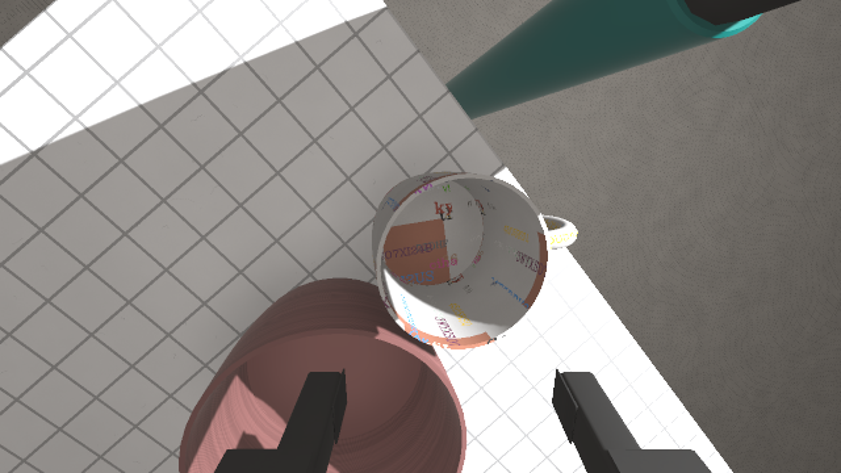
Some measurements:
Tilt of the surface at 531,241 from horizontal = 90°
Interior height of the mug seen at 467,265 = 0.08 meters
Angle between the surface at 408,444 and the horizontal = 86°
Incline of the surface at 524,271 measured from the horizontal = 89°
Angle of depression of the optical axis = 75°
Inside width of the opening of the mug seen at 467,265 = 0.08 meters
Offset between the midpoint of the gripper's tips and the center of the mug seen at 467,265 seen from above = 0.03 meters
